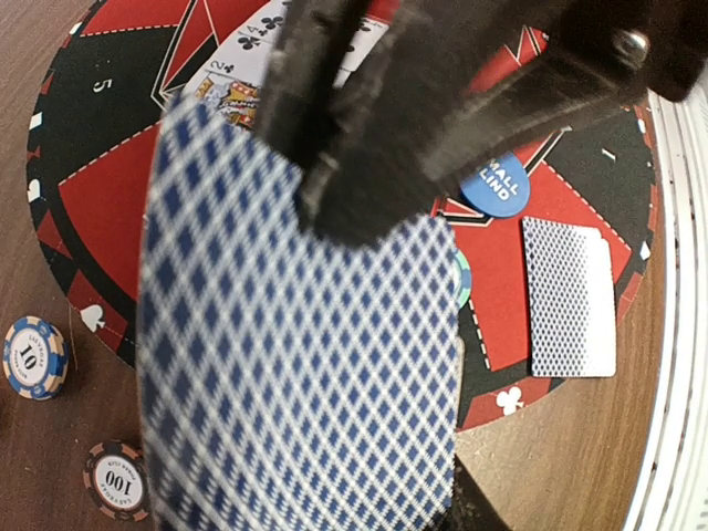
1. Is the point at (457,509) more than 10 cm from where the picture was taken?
no
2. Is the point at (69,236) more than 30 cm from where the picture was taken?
no
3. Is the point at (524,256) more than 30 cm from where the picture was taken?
no
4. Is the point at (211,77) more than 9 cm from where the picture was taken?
yes
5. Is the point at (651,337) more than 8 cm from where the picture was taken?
yes
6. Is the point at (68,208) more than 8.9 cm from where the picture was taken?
yes
